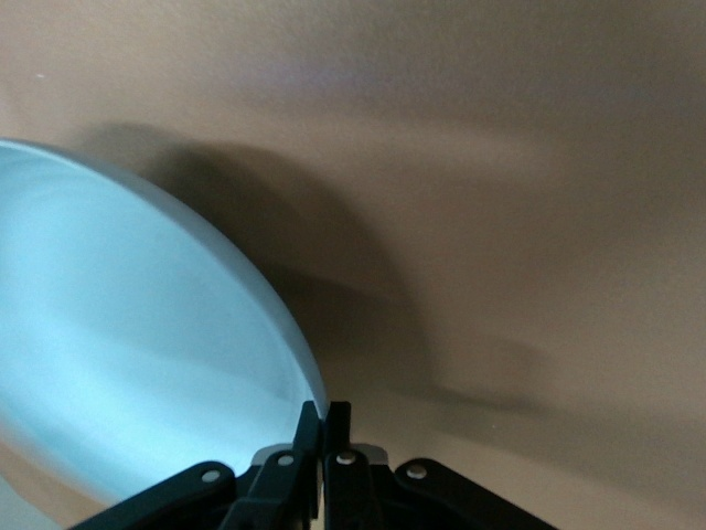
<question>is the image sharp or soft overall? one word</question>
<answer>Soft</answer>
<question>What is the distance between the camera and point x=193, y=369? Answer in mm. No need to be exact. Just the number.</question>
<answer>177</answer>
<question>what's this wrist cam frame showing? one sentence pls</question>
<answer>A black gripper is at the rim of a light blue dish on a plain tan surface, with shadows cast to the right.</answer>
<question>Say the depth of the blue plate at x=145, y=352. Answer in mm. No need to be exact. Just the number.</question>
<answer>181</answer>
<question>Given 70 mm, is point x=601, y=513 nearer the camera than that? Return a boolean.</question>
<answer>False</answer>
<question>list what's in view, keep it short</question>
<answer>light blue dish, black gripper fingers, tan surface</answer>
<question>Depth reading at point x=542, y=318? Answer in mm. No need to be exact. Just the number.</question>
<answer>128</answer>
